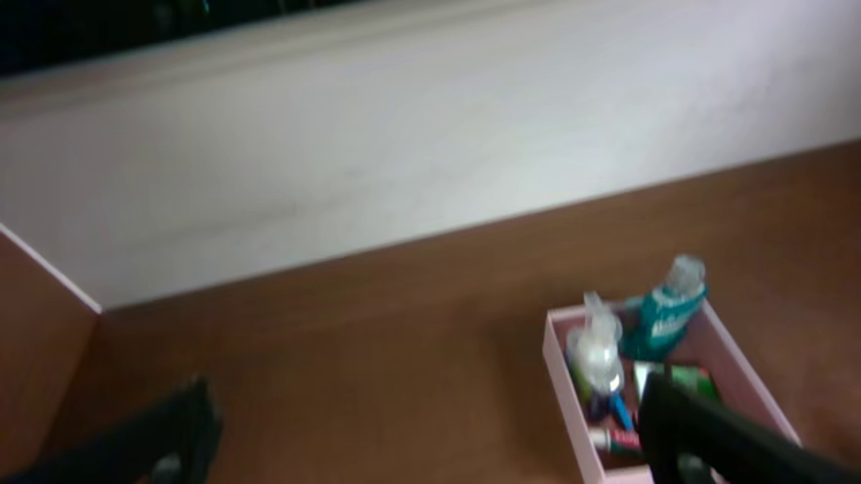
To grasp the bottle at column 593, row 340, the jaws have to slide right.
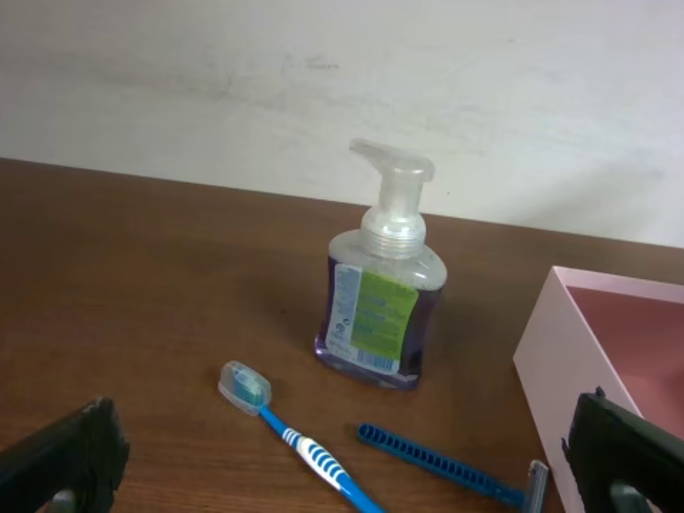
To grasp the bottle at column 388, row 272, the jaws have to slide right.
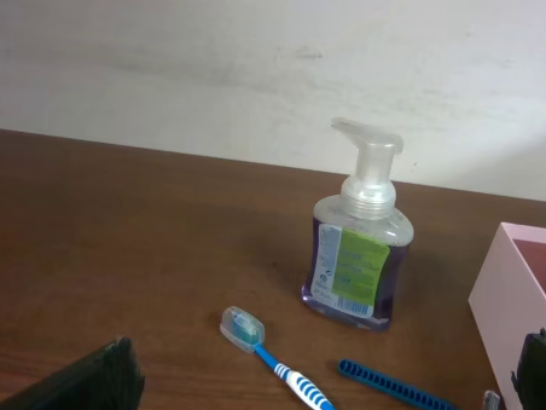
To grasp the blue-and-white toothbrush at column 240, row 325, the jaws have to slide left.
